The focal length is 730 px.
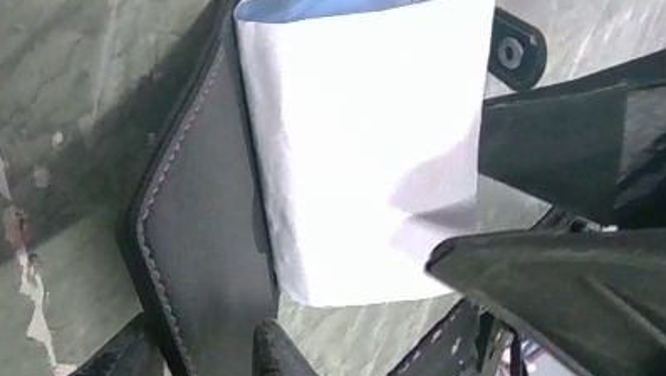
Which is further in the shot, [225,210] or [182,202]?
[225,210]

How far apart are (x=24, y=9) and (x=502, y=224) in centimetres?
33.0

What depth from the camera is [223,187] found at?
169 mm

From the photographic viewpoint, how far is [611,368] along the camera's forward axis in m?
0.20

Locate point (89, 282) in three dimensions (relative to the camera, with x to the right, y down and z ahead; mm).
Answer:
(-60, 23, 170)

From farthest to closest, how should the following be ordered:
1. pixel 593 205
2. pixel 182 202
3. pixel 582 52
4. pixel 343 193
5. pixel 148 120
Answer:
pixel 582 52
pixel 593 205
pixel 343 193
pixel 148 120
pixel 182 202

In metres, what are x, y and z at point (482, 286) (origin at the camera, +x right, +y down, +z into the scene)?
(0.037, 0.025, 0.186)

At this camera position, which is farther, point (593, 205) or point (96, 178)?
point (593, 205)

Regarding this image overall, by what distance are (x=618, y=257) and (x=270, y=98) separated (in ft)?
0.29

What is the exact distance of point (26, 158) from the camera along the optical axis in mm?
143

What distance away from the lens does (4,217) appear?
0.14 meters

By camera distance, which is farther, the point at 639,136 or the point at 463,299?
the point at 463,299

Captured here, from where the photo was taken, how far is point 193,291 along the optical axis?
0.15 meters

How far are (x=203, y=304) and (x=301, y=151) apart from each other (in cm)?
4.7

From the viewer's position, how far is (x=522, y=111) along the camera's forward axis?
8.50 inches

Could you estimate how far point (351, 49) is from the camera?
0.17 meters

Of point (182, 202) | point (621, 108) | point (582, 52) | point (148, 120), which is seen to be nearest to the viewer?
point (182, 202)

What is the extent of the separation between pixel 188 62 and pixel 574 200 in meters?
0.13

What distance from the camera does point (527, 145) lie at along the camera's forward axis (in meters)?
0.22

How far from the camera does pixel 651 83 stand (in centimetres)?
21.0

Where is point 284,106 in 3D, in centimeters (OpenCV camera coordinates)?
(-1.2, -1.9, 17.6)

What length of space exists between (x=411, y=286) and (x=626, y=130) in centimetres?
7.6

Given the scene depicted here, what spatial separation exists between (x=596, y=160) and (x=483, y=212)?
6.26 inches
